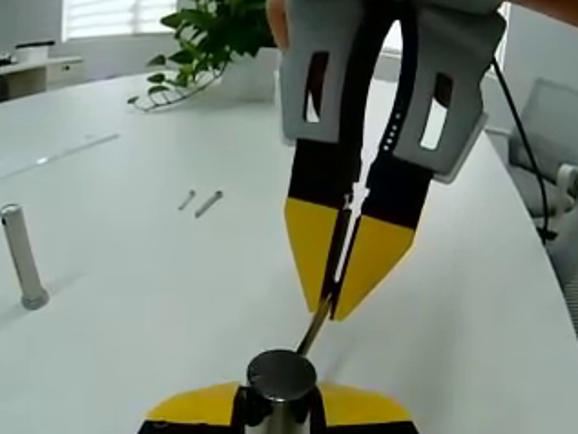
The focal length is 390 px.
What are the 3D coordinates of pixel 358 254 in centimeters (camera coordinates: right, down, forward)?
(2.5, 1.3, 13.8)

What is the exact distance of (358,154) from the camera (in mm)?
146

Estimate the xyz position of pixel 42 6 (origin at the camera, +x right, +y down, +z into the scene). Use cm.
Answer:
(-280.6, -244.2, 328.2)

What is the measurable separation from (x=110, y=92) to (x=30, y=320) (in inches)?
35.40

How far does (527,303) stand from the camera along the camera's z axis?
0.242 meters

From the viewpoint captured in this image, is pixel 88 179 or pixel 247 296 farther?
pixel 88 179

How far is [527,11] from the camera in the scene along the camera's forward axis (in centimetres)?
170.4

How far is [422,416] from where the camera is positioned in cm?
15.8

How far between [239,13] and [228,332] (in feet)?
2.353

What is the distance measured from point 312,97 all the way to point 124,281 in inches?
6.62

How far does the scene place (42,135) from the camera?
51.6 centimetres

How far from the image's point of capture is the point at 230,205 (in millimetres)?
348

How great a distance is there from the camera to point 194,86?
2.865 ft

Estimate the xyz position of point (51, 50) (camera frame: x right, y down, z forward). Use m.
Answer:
(-2.623, -1.872, 3.415)

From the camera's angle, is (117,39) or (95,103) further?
(117,39)

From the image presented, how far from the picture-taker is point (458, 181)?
48.1 centimetres

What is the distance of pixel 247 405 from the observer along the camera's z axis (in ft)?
0.325

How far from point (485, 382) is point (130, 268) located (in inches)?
9.07

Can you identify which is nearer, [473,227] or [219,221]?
[219,221]

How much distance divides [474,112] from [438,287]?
0.169 meters

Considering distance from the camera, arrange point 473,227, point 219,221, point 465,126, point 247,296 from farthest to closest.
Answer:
point 473,227 > point 219,221 > point 247,296 > point 465,126

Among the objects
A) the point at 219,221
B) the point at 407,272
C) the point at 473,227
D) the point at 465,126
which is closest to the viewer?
the point at 465,126

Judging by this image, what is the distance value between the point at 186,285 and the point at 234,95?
70.5 centimetres
